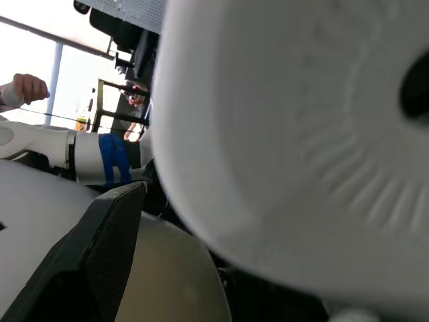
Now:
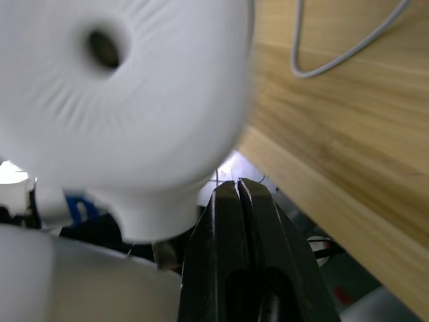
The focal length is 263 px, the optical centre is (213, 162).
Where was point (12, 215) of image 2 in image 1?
[51, 165]
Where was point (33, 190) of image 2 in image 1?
[73, 145]
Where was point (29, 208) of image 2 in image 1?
[67, 161]
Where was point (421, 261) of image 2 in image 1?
out of view
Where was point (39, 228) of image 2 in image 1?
[75, 182]
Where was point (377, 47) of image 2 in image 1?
out of view
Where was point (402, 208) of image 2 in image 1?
out of view
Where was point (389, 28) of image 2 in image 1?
out of view
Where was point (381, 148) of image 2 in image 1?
out of view
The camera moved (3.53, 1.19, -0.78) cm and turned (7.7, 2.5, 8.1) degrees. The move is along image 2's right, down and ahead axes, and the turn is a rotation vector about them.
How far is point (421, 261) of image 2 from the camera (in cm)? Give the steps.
Match in image 1: out of view, so can't triangulate
Depth by eye ≈ 23.3 cm
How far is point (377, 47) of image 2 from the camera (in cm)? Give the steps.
Match in image 1: out of view, so can't triangulate
Depth by eye ≈ 28.4 cm
